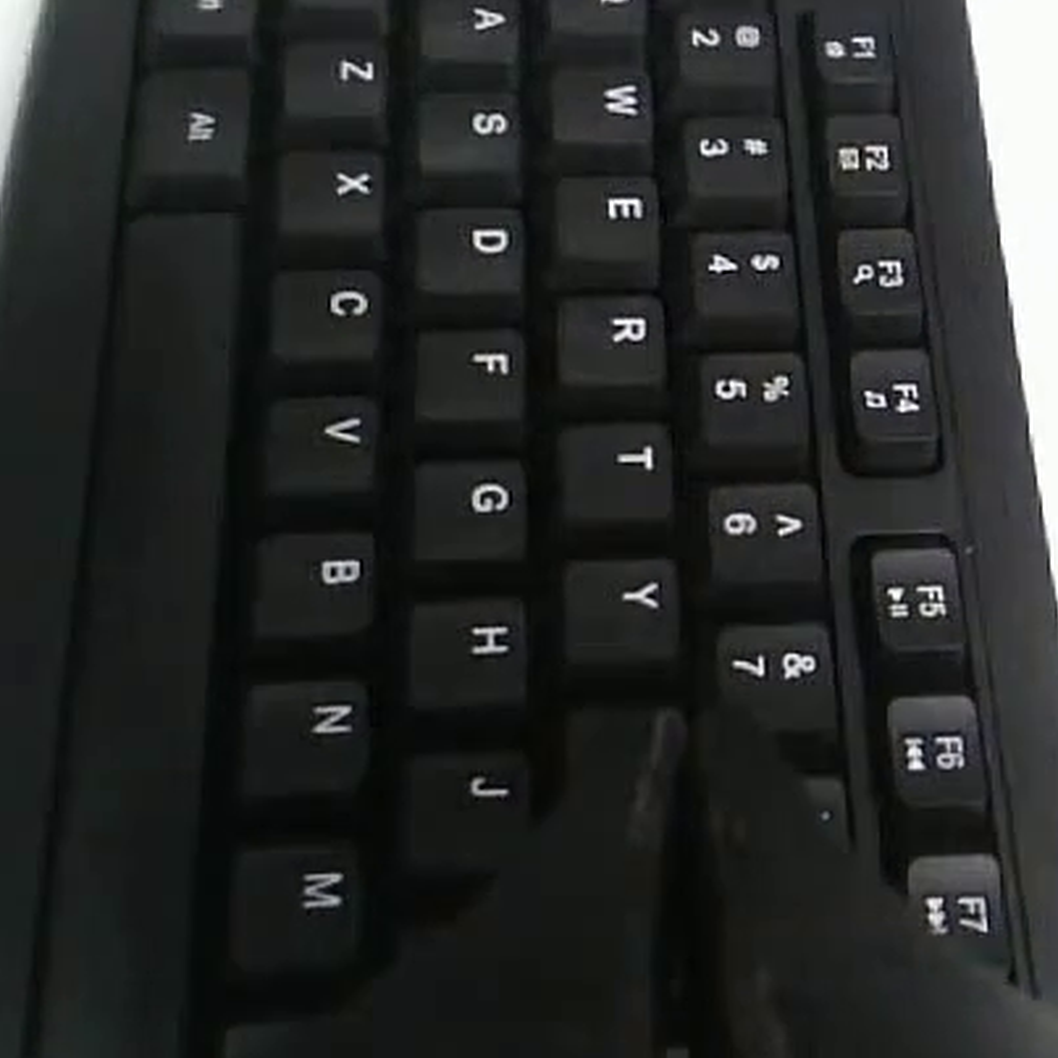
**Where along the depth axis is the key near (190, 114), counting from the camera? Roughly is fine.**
Approximately 18 centimeters.

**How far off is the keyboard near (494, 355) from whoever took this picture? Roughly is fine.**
Depth: 17 centimeters.

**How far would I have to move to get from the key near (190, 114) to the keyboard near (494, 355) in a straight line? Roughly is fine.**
Roughly 6 centimeters in a straight line.

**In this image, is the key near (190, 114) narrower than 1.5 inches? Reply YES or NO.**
YES

